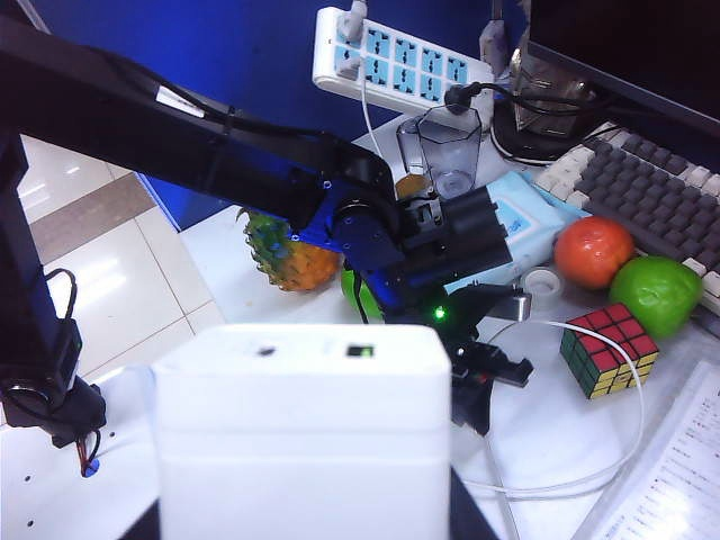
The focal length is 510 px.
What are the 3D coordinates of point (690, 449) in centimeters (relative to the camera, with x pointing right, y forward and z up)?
(27.5, 43.5, -15.4)

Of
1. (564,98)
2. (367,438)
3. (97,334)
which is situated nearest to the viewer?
(367,438)

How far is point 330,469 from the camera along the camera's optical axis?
76mm

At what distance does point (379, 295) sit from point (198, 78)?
0.41m

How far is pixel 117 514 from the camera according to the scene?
1.609 feet

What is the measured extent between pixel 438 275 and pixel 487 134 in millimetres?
448

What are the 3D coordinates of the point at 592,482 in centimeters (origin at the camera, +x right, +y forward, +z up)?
(19.4, 44.2, -18.3)

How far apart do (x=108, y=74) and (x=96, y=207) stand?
2.00m

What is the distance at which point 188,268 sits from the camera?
1.75 meters

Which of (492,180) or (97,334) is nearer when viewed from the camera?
(492,180)

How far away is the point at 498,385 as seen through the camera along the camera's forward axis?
0.51 metres

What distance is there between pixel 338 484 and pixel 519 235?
20.74 inches

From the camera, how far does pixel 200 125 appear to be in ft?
0.92

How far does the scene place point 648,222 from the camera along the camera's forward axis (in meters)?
0.55

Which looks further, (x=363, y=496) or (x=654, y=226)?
(x=654, y=226)

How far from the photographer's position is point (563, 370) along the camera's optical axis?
508mm

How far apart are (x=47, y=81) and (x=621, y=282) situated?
478 millimetres

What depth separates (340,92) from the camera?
2.170ft

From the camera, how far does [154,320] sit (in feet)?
5.34

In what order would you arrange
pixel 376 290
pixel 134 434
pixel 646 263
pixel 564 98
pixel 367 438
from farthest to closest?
pixel 564 98, pixel 134 434, pixel 646 263, pixel 376 290, pixel 367 438

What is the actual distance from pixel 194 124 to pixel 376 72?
1.432ft

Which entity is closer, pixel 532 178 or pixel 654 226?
pixel 654 226

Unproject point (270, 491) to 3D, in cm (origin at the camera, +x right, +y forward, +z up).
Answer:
(-1.4, 7.6, -3.3)
